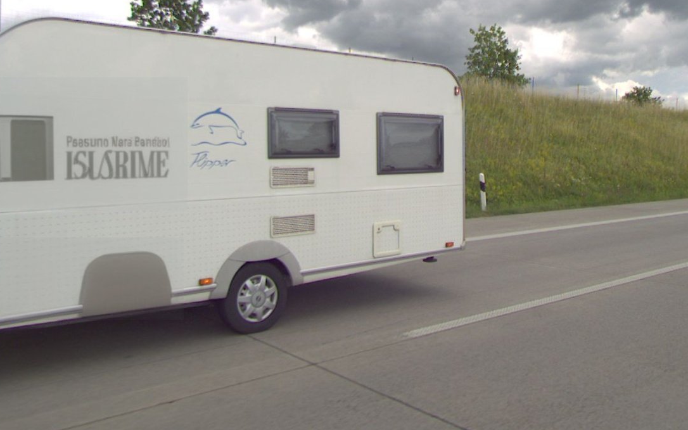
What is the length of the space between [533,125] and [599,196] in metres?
11.0

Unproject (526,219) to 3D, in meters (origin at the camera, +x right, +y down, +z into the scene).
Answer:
(4.39, 0.11, 14.87)

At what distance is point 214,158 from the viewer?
5.26 metres

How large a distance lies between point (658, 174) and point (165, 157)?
100 ft

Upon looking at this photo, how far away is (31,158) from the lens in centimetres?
438

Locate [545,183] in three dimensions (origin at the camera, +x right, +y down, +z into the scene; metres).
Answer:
(7.98, -1.19, 24.33)

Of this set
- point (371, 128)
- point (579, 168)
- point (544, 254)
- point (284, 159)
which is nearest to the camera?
point (284, 159)

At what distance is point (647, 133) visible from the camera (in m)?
38.2

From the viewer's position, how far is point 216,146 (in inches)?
208

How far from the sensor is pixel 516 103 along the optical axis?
3359 centimetres

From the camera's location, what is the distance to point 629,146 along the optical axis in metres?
32.8

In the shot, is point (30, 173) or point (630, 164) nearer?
point (30, 173)

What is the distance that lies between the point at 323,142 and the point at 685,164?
34145 millimetres

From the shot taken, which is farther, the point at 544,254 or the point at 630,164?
the point at 630,164

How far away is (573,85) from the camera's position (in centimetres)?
3988

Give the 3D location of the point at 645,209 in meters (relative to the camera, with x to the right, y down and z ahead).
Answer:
(8.62, -0.13, 17.47)

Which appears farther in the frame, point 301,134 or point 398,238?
point 398,238

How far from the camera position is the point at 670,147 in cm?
3664

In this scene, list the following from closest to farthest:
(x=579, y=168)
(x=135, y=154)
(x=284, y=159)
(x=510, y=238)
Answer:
(x=135, y=154)
(x=284, y=159)
(x=510, y=238)
(x=579, y=168)

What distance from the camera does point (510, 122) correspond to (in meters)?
30.2

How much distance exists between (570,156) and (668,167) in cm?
768

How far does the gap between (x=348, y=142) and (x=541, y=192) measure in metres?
18.8

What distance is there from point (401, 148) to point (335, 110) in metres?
0.94
